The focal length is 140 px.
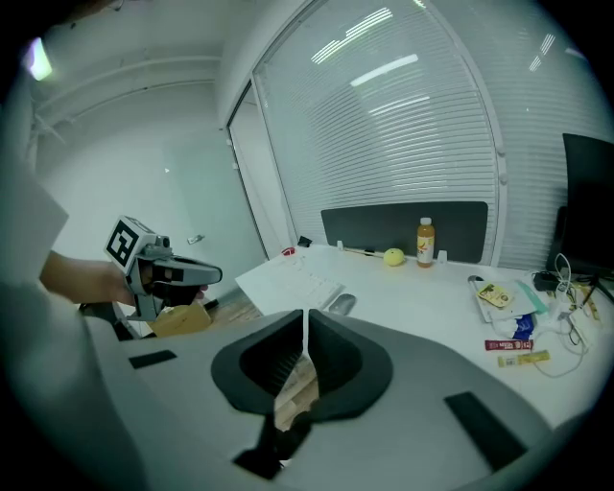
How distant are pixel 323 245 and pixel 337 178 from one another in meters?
0.416

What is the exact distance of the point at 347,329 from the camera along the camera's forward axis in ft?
0.244

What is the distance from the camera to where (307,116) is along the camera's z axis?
0.633m

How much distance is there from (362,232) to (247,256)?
60.46 inches

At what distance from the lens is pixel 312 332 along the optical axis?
0.094 metres

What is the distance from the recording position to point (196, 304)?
1287 mm

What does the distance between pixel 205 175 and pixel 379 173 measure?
178.9 centimetres

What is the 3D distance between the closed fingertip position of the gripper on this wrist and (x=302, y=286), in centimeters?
49.2

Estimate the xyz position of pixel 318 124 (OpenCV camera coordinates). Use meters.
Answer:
(0.047, -0.604, 0.615)

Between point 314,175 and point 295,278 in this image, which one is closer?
point 295,278

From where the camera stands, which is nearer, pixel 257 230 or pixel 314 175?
pixel 314 175

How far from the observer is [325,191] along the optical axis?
75.6 cm

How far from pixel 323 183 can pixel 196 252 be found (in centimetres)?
162.0

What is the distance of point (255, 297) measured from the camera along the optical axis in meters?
0.602

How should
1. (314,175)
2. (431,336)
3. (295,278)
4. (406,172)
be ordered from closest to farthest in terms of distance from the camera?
(431,336), (406,172), (295,278), (314,175)

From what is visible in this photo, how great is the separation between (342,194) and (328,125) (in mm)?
348

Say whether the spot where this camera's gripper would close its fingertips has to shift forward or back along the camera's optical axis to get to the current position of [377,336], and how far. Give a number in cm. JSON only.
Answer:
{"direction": "back", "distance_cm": 4.0}

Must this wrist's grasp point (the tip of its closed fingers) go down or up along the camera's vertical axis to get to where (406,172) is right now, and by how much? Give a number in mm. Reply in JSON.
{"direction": "up", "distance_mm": 316}

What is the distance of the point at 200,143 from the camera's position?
129.2cm

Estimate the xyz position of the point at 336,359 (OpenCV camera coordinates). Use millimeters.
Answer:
(16, 67, 70)

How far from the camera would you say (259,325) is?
0.262ft

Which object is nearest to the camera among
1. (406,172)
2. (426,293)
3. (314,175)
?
(426,293)

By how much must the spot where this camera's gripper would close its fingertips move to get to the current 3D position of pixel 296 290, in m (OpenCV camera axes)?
(-0.041, 0.136, 0.467)

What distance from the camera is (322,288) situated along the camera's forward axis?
1.703 feet

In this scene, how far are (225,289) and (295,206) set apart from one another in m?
1.457

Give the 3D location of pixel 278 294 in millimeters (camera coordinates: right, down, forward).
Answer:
(-126, 216, 584)
